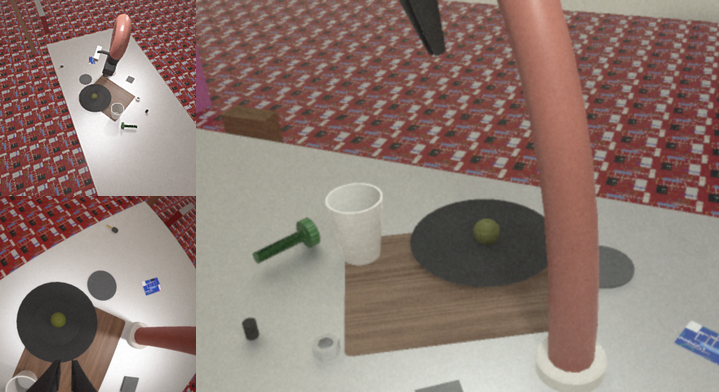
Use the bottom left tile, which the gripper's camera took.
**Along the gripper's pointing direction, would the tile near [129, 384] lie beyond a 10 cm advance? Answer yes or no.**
yes

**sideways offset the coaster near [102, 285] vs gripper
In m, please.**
right by 0.101 m

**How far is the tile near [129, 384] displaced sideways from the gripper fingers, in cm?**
right by 19.6 cm

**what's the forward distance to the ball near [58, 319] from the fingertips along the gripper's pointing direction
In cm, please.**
approximately 29.0 cm

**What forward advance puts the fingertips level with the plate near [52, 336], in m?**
approximately 0.317 m

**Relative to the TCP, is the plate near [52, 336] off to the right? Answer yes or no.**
no

